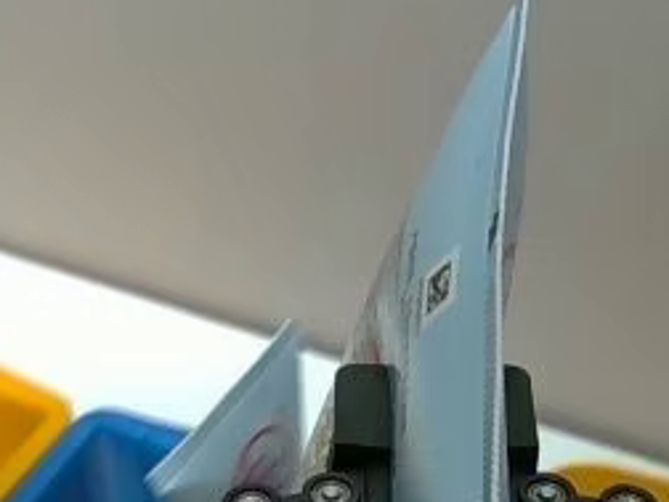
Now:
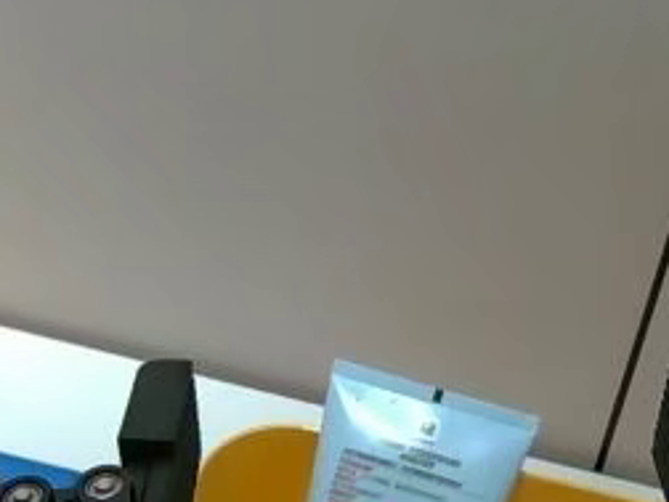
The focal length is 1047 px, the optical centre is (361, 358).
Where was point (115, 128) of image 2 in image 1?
[407, 146]
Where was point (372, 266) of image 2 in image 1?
[656, 299]
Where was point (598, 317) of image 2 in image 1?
out of view
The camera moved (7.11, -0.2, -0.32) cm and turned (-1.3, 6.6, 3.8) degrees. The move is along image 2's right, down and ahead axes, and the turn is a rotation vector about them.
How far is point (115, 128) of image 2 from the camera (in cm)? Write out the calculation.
Match in image 1: (407, 146)
Lens distortion: small
Corrected for the turn = (407, 146) rotated by (1.3, -6.6, -3.8) degrees = (271, 122)
Shift in x = 271 − 115 = 156 px
Pixels from centre = 271 − 361 = -90 px
Depth = (focal length × move right − pixels from centre × move ahead) / shift = (1047 × 7.11 − (-90) × (-0.32)) / 156 = (7444.17 − 28.8) / 156 = 7415.37 / 156 = 47.5 cm
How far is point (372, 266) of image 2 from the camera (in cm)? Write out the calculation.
Match in image 1: (656, 299)
Lens distortion: small
Corrected for the turn = (656, 299) rotated by (1.3, -6.6, -3.8) degrees = (525, 262)
Shift in x = 525 − 372 = 153 px
Pixels from centre = 525 − 361 = 164 px
Depth = (focal length × move right − pixels from centre × move ahead) / shift = (1047 × 7.11 − 164 × (-0.32)) / 153 = (7444.17 − (-52.48)) / 153 = 7496.65 / 153 = 49.0 cm
